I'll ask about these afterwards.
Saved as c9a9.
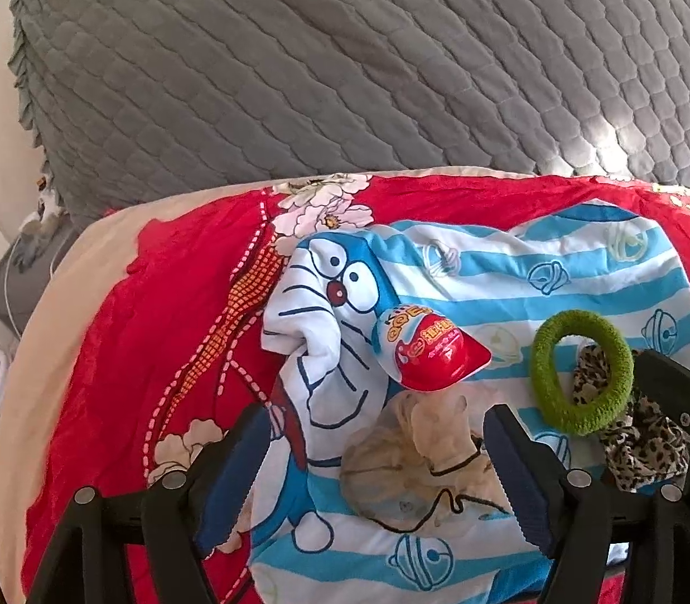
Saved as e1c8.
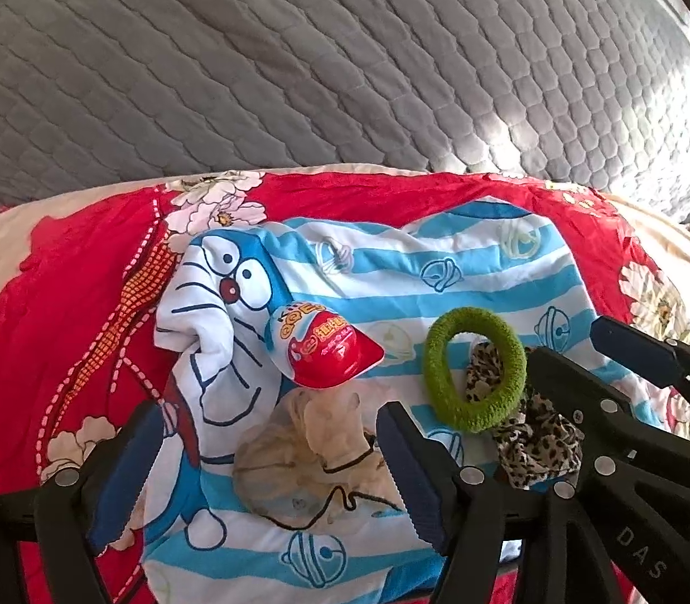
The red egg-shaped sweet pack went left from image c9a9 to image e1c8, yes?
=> yes
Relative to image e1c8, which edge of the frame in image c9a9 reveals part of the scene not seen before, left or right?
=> left
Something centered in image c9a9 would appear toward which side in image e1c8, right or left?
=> left
